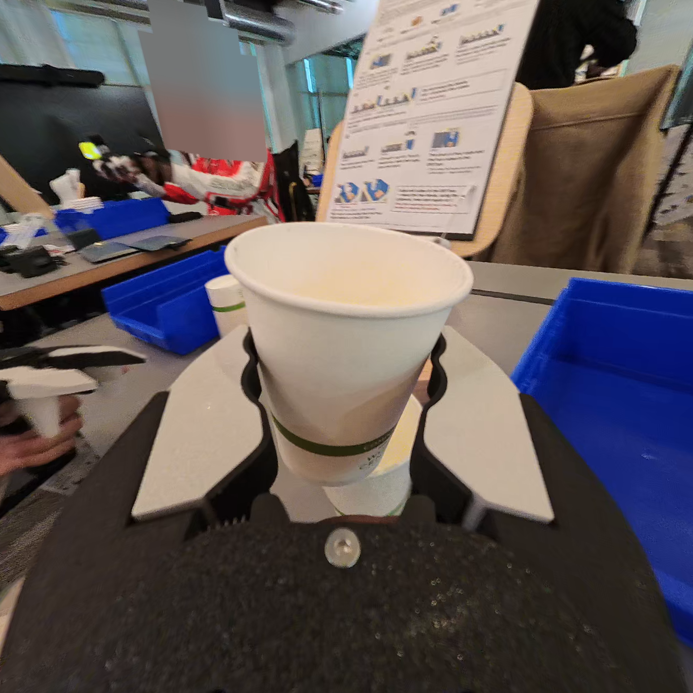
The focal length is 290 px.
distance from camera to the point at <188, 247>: 33.9 inches.
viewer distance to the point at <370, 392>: 3.9 inches.
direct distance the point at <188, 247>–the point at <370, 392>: 37.4 inches.
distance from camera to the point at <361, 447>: 4.9 inches.
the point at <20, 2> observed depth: 120.4 inches.
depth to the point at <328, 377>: 3.7 inches.
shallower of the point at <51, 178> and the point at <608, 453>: The point at <608, 453>.
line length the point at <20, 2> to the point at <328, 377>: 228.5 inches.
